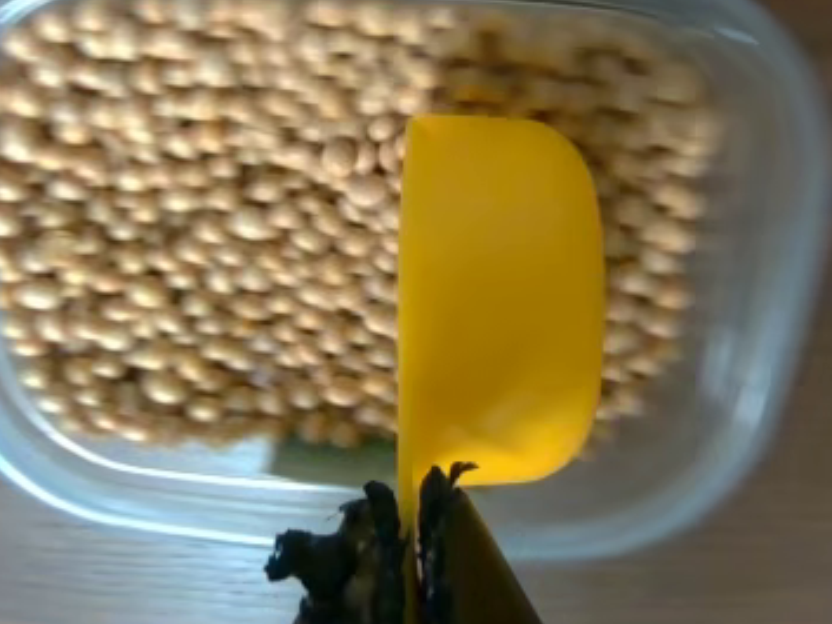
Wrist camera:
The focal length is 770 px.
I need the length of the bright yellow scoop.
A: 11.9 centimetres B: 5.6 centimetres
Answer:
B
For this image, determine the depth of the bright yellow scoop.
A: 5.8 centimetres B: 11.3 centimetres
Answer:
B
check: width of the bright yellow scoop < 1.3 centimetres?
A: No B: Yes
Answer:
A
